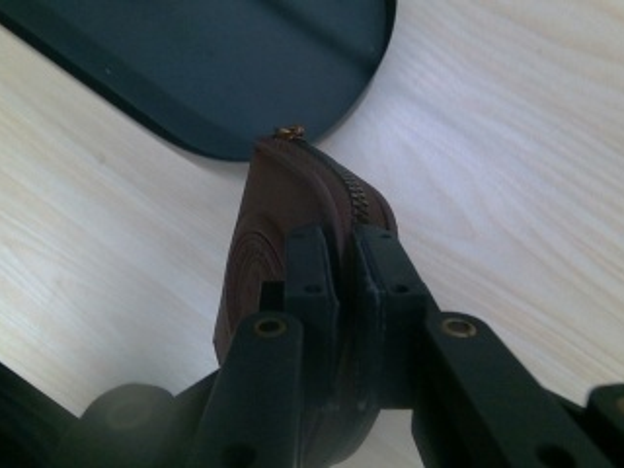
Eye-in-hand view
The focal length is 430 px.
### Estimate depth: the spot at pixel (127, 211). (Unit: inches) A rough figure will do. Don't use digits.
ten inches

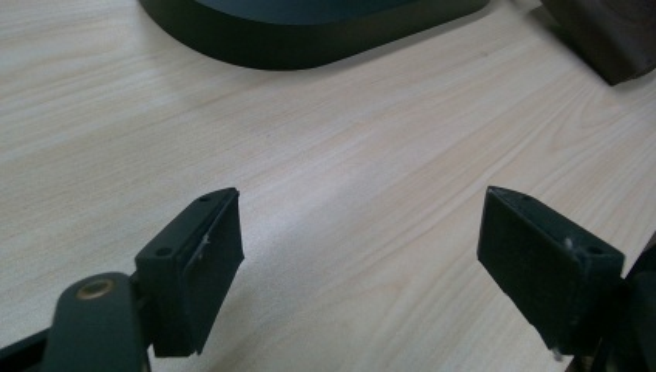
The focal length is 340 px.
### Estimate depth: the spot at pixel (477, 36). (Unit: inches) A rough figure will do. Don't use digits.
ten inches

